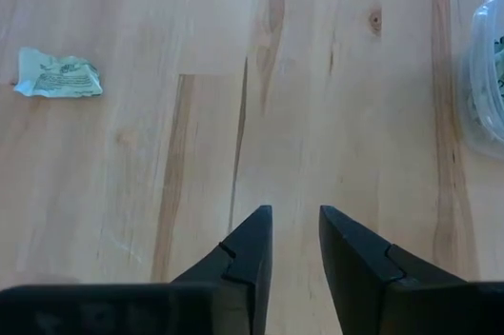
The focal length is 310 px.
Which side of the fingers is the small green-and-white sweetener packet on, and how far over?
6.3 inches to the left
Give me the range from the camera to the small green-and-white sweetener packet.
~8.1 inches
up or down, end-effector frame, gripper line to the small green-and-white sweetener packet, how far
1.6 inches up
